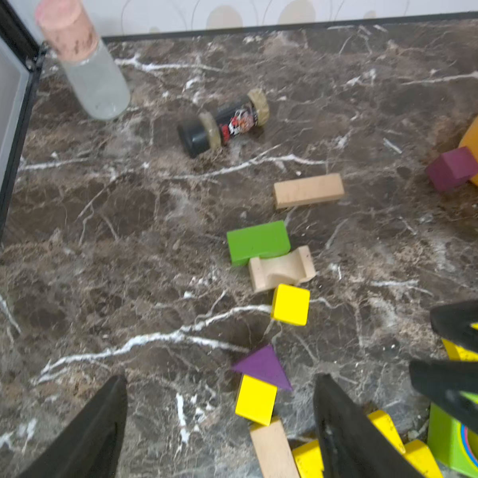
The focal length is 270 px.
- What distance separates the spice jar from the camera, in centimeters?
- 30.7 centimeters
- Longest visible extent of the spice jar, in centimeters?
- 10.9 centimeters
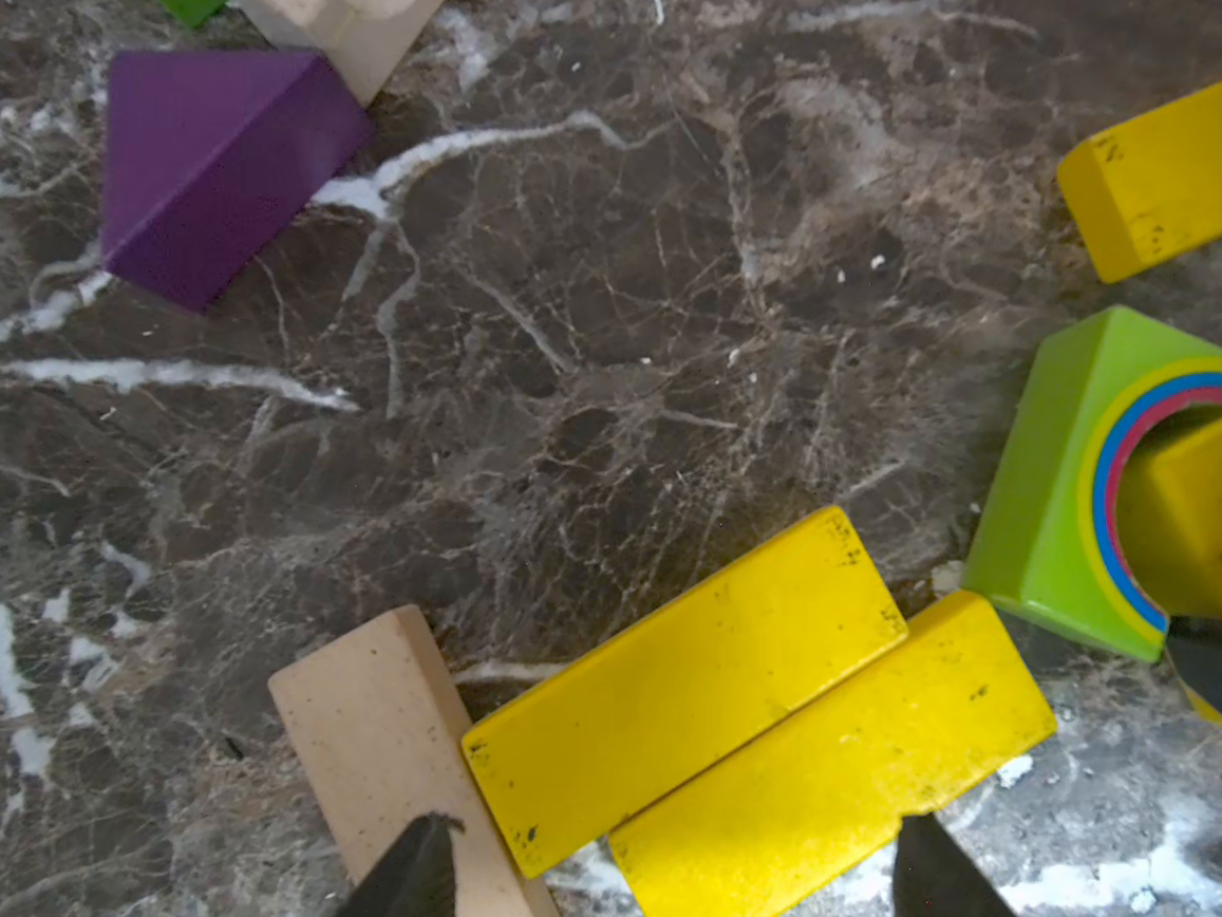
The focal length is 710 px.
- What distance separates the twin bars from the camera, in centimeters?
- 14.4 centimeters
- Longest visible extent of the twin bars, in centimeters?
- 8.9 centimeters
